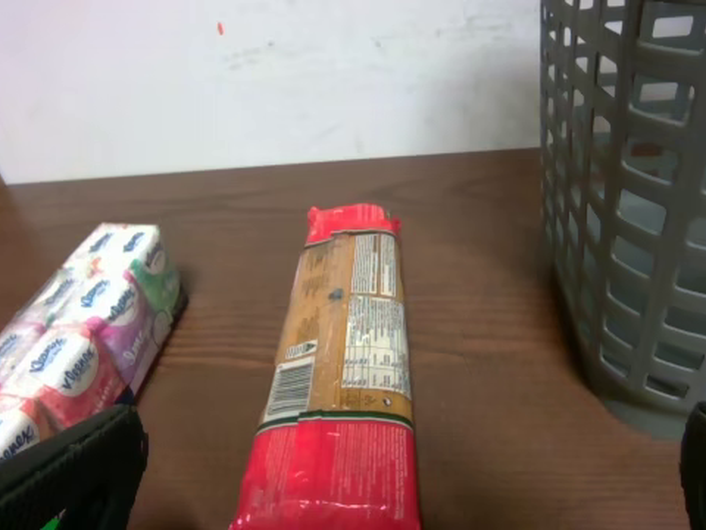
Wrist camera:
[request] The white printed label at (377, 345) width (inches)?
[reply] 1.6
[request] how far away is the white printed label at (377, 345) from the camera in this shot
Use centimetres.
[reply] 30.1
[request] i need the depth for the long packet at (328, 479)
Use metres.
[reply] 0.231
